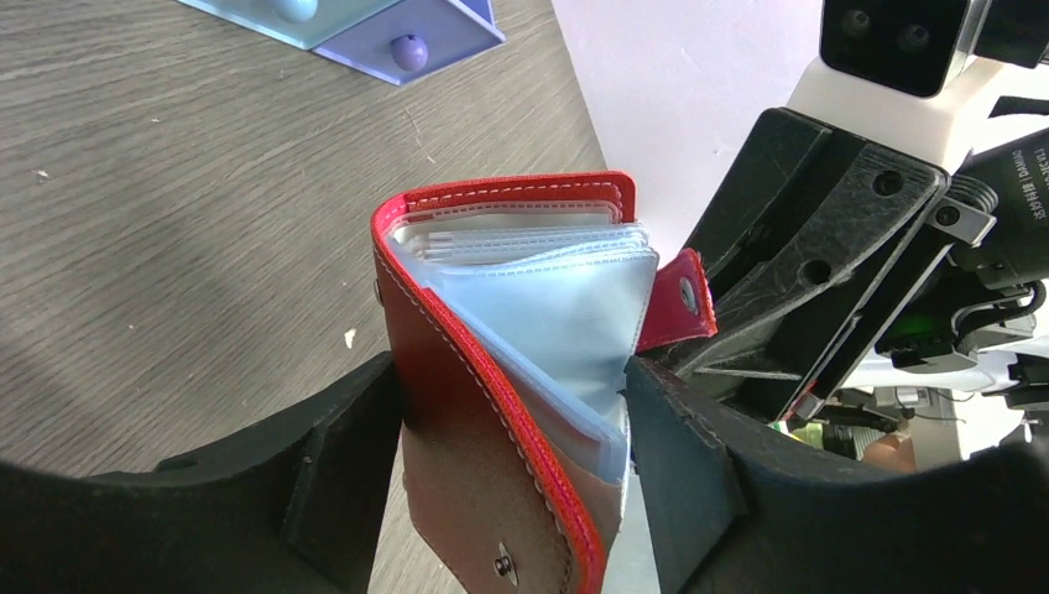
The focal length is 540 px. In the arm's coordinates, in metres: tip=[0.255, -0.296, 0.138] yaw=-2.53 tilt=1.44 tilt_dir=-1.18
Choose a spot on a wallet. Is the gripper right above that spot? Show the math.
Wallet: at (530, 293)
Going straight down, the gripper lands at: (512, 363)
Gap right in the picture: about -0.031 m (measured parallel to the ground, though from here the point appears right of the landing spot)
Gap up in the picture: about 0.003 m
Picture right, in the arm's axes = (cos(yaw), sin(yaw)) = (cos(-2.53), sin(-2.53)) = (-0.819, -0.574)
Picture up, in the arm's axes = (-sin(yaw), cos(yaw)) = (0.574, -0.819)
Move = gap right * picture right + gap up * picture up = -0.031 * (-0.819, -0.574) + 0.003 * (0.574, -0.819) = (0.027, 0.015) m
Target = tip + move = (0.255, -0.296) + (0.027, 0.015) = (0.282, -0.281) m
Length of the move = sqrt(0.027^2 + 0.015^2) = 0.031 m
Lined up (within 0.02 m)? 0.031 >= 0.02, so no
